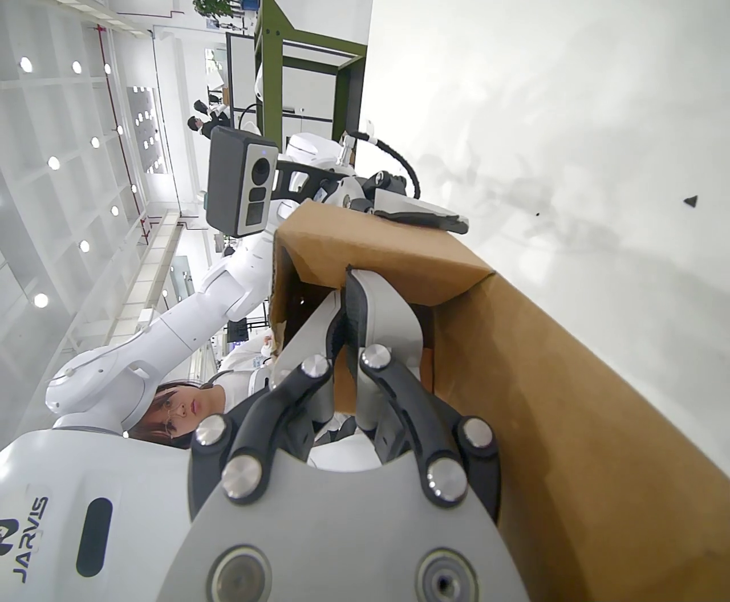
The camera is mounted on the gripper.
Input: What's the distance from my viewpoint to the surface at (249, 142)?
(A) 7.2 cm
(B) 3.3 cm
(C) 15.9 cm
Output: (C) 15.9 cm
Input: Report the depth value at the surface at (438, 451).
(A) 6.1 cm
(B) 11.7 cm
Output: (A) 6.1 cm
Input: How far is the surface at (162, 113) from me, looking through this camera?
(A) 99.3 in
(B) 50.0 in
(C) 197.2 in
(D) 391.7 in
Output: (C) 197.2 in
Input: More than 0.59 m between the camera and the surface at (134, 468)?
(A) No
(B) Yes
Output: (A) No
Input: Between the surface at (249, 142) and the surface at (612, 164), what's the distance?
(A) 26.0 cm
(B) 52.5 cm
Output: (A) 26.0 cm
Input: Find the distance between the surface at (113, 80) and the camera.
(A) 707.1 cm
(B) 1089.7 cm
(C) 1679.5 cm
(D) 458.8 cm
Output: (D) 458.8 cm
